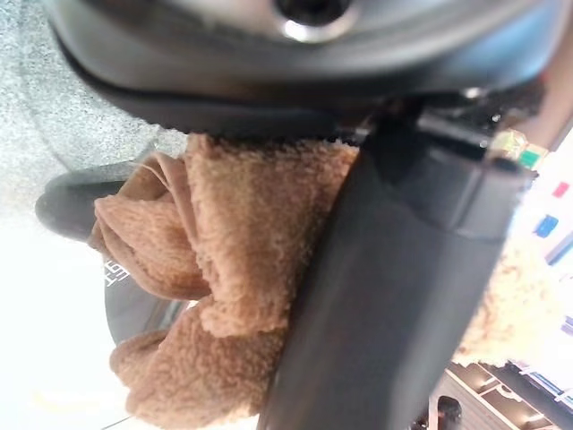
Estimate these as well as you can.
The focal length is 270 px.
3D dist the point at <378, 211> to the point at <297, 334> ... 4 centimeters
camera-to-point at <439, 204> distance ... 6 centimeters
the point at <297, 334> depth ... 8 centimeters
distance from camera to the point at <378, 211> ... 7 centimeters
